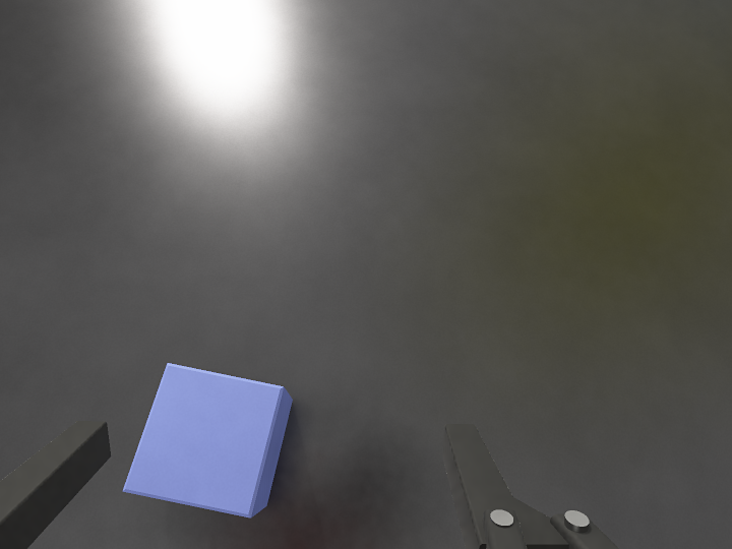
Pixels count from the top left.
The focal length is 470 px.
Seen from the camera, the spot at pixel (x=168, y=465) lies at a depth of 0.165 m.
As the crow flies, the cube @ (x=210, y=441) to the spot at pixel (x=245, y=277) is 0.092 m.
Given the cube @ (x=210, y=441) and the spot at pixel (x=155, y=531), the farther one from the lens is the spot at pixel (x=155, y=531).
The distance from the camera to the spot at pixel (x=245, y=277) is 0.240 m.
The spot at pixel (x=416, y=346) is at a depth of 0.233 m.
